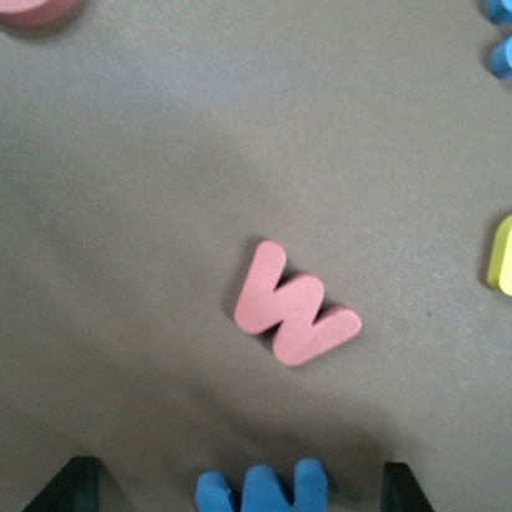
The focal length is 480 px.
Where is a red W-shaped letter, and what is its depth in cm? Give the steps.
Pixel: (266, 303)
Edge pixels: (247, 275), (329, 348)
Apparent size = √((329 - 247)² + (348 - 275)²) = 110 px
Real size ≈ 3.0 cm
Distance = focal length · real size / apparent size = 480 · 3.0 / 110 = 13.1 cm
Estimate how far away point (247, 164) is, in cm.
12.9
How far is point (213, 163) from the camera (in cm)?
12.9
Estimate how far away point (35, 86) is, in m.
0.12
